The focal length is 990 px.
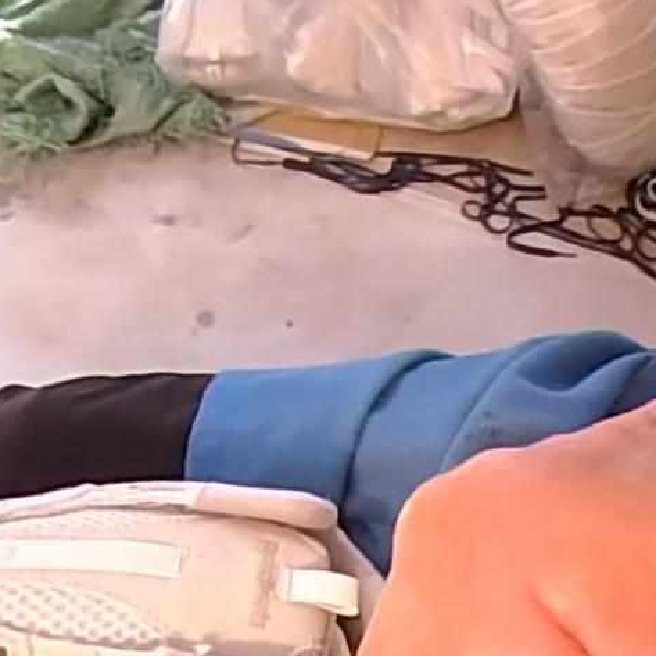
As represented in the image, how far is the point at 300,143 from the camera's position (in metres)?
1.130

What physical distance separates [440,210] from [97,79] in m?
0.407

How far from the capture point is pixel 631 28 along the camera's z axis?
99.0 cm

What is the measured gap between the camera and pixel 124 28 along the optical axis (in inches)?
48.35

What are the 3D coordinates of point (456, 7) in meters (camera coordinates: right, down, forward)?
(0.152, -0.376, 1.125)

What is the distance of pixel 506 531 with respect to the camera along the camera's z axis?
11.4cm

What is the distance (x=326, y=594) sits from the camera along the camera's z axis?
307 mm

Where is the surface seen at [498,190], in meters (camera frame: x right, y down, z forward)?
(0.192, -0.155, 1.088)

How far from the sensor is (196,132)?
1106 mm

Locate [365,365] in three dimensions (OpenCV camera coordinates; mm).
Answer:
(17, 15, 432)

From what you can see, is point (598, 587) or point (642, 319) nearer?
point (598, 587)

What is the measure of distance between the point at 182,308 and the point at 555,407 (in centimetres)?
62.8

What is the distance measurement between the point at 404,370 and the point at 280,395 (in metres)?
0.056

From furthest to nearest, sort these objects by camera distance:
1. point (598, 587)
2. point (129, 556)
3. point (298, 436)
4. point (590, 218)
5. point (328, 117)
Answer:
point (328, 117) → point (590, 218) → point (298, 436) → point (129, 556) → point (598, 587)

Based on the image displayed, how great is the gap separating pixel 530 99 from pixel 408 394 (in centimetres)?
72.3

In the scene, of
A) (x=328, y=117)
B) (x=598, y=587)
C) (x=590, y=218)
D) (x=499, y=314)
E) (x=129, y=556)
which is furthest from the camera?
(x=328, y=117)

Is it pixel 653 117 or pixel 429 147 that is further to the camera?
pixel 429 147

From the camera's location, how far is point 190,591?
299mm

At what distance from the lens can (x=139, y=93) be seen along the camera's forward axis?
1096 millimetres

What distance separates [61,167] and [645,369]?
839mm

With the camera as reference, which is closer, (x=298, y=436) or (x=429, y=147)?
(x=298, y=436)

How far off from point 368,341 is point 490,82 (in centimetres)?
36.8

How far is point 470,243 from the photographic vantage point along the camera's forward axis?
1020 mm
